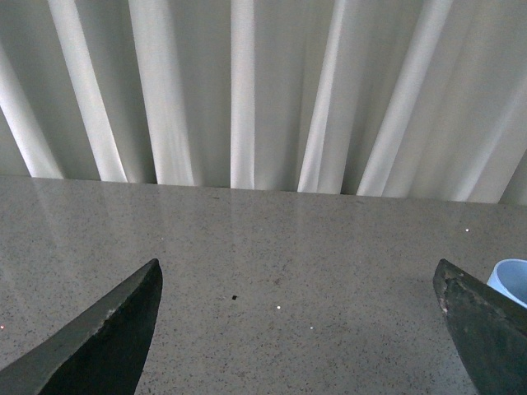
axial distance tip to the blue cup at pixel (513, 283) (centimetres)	19.2
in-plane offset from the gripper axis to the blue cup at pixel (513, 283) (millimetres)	right: 271, down: 191
